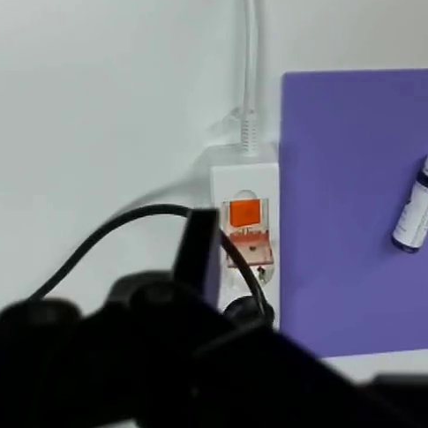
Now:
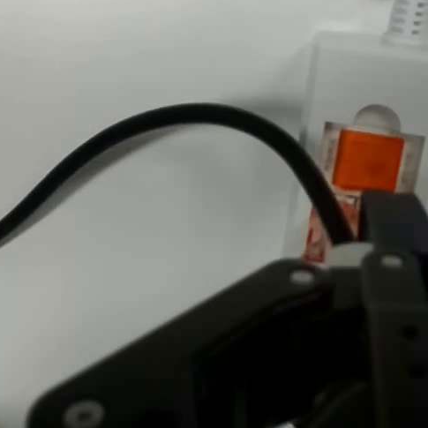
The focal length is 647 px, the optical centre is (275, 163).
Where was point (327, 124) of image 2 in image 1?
[223, 202]
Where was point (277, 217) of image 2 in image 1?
hidden
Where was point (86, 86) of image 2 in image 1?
[88, 199]
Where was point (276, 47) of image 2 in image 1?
[186, 159]
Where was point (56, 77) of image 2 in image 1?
[70, 198]
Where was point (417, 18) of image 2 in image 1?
[254, 136]
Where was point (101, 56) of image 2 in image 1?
[93, 182]
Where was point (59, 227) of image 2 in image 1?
[86, 272]
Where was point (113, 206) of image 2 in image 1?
[114, 254]
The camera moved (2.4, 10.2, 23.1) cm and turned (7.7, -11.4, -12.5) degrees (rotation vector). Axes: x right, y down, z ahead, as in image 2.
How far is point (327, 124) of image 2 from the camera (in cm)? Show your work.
Match in image 1: (223, 202)
Lens distortion: small
Corrected for the turn = (223, 202) rotated by (-7.7, 11.4, 12.5) degrees = (335, 292)
Disparity in y = 292 − 124 = 168 px
Pixels from centre = 292 − 163 = 129 px
Depth = (focal length × move down − pixels from centre × move ahead) / disparity = (647 × 10.2 − 129 × 23.1) / 168 = (6599.4 − 2979.9) / 168 = 3619.5 / 168 = 21.5 cm
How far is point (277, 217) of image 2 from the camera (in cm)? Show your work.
Match in image 1: hidden, so can't triangulate
Depth ≈ 26.7 cm
